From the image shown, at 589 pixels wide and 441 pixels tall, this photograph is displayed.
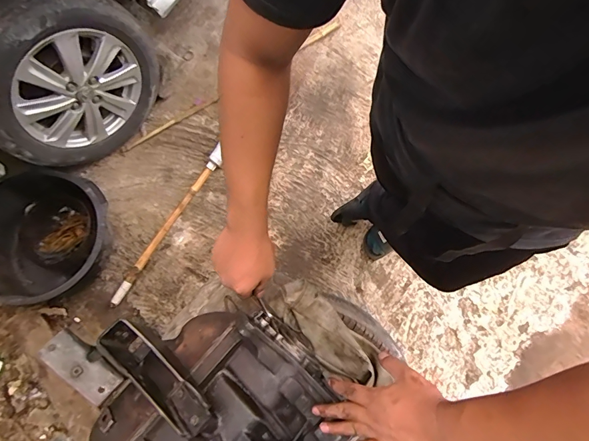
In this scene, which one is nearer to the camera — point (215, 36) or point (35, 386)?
point (35, 386)

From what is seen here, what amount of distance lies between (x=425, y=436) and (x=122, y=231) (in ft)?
4.181

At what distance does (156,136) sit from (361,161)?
784 mm

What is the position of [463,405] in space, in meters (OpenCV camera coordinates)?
(0.170, 0.185, 0.366)

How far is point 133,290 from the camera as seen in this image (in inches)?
52.47

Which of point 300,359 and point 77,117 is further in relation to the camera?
point 77,117

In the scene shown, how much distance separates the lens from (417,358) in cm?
119.9

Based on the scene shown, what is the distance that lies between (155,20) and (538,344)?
6.081 ft

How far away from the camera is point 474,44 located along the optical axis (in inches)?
8.37

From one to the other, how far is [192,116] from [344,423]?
4.216 feet

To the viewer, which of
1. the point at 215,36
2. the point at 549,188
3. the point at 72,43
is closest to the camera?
the point at 549,188

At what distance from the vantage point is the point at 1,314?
1.340 metres

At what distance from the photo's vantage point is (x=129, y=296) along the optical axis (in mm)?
1324

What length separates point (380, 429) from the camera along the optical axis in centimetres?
42.9

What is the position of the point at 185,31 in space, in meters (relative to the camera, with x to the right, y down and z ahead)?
(-0.430, -0.755, 1.531)

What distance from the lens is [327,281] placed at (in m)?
1.293

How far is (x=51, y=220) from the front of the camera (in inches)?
52.55

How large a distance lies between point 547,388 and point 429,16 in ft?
0.999

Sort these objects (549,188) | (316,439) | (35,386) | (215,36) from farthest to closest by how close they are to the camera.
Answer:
(215,36)
(35,386)
(316,439)
(549,188)

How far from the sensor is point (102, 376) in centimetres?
51.4

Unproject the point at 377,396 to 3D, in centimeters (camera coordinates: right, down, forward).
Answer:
(9.8, 20.6, 43.5)

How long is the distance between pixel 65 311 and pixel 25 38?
839 millimetres

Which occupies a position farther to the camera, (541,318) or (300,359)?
(541,318)
